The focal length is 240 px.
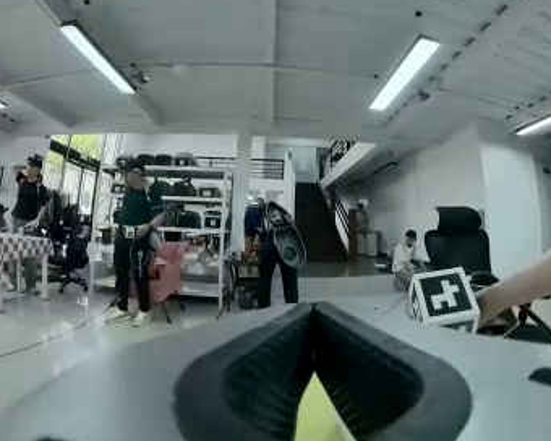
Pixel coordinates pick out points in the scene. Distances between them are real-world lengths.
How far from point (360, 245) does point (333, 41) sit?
4.452m

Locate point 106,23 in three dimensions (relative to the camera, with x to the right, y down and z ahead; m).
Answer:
(-1.733, -1.815, 1.725)

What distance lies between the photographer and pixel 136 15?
1675 mm

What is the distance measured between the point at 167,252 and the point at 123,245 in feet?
2.169

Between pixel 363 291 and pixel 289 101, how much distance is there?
312.7 cm

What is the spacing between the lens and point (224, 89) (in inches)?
117.95

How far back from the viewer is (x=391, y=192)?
17.764ft

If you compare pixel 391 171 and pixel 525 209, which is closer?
pixel 525 209

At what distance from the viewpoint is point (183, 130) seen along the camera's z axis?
3812 millimetres

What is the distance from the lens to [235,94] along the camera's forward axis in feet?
10.206

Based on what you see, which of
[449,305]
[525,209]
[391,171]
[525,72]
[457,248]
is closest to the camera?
[449,305]

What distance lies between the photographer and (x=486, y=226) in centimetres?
290.5

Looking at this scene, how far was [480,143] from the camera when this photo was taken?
2.907 metres

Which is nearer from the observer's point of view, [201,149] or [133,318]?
[133,318]

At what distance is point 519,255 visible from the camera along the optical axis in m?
2.849

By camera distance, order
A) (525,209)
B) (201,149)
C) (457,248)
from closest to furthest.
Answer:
1. (457,248)
2. (525,209)
3. (201,149)

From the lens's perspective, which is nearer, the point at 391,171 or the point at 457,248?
the point at 457,248

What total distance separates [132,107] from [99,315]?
2.980m

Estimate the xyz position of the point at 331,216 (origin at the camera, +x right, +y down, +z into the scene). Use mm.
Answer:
(1310, -81, 5688)

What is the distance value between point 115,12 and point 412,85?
337.3 cm

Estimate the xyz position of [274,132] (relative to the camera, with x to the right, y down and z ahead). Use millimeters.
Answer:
(-34, -1432, 3832)

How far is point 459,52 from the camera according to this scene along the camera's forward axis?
1.741 meters

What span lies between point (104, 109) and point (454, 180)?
603.3 cm
